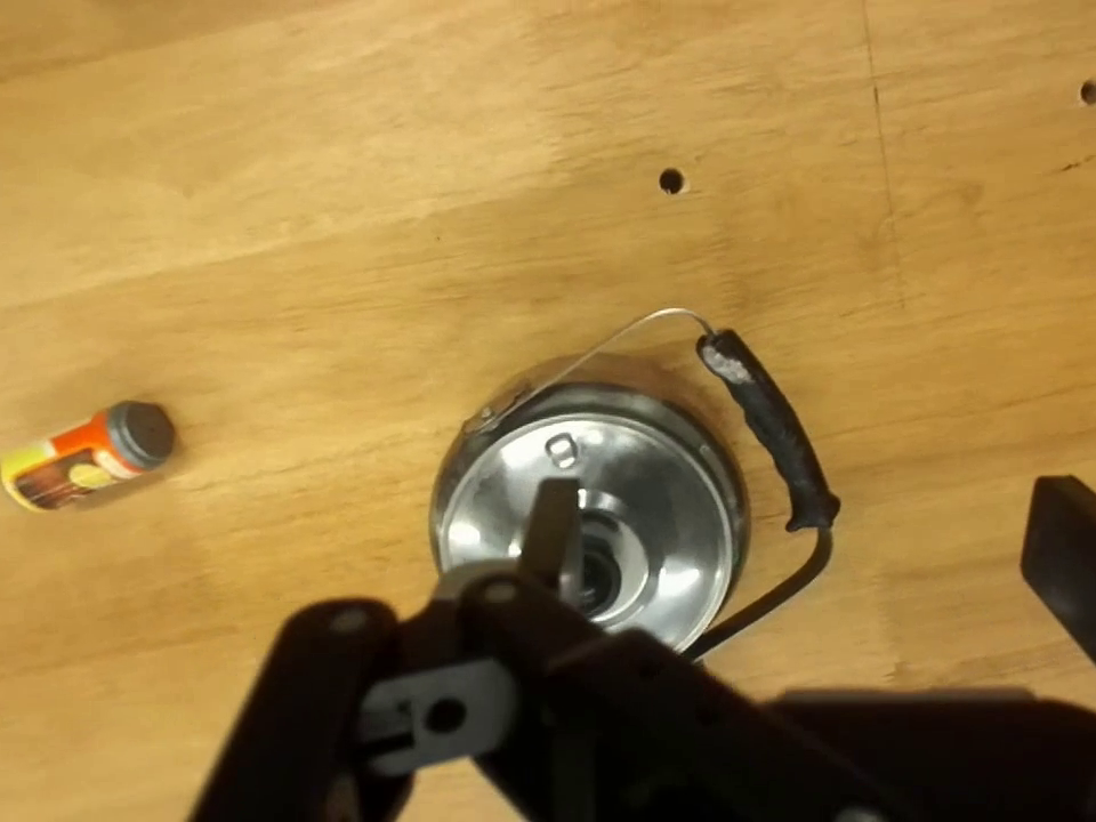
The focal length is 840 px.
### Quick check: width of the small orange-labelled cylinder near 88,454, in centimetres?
2.5cm

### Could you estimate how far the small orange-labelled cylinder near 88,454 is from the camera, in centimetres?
31.5cm

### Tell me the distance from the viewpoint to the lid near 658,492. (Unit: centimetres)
26.9cm

